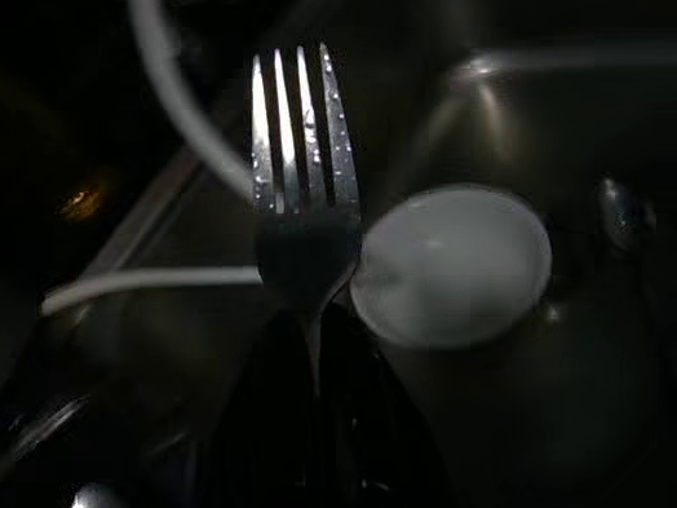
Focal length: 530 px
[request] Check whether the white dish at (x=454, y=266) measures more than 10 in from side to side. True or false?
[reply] False.
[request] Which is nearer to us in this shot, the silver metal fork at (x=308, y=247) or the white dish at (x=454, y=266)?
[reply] It's the silver metal fork.
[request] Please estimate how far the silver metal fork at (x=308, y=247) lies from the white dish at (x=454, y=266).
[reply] They're about 350 mm apart.
